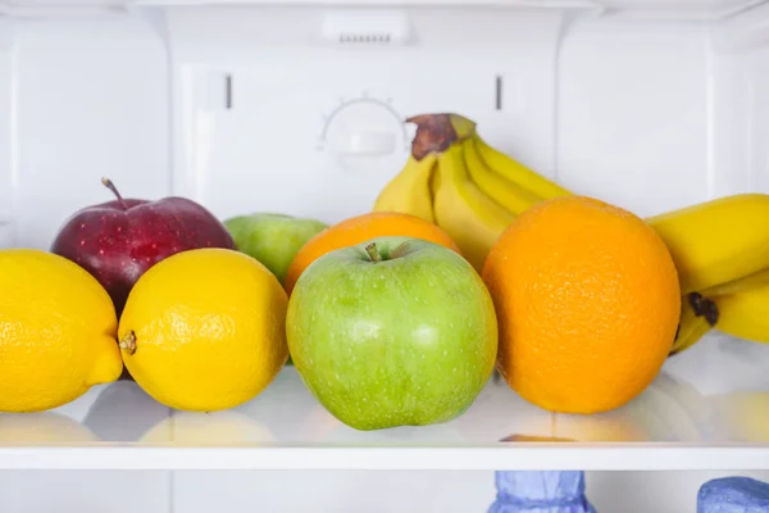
the camera and the bunch of banana at (464, 184) less than 1.6 m apart? (yes/no)
yes
Give me the range from the camera to the orange fruit at (582, 304). Give it in meters.
about 0.527 m
Does the gap between the lens and the banana at (465, 208) exceed 0.8 m? (yes/no)
no
Estimate the distance that separates the red apple at (135, 237) and the orange fruit at (582, 304). Give it in meters.
about 0.190 m
Depth estimate for the red apple at (135, 237), please. Give it in meters.
about 0.582 m
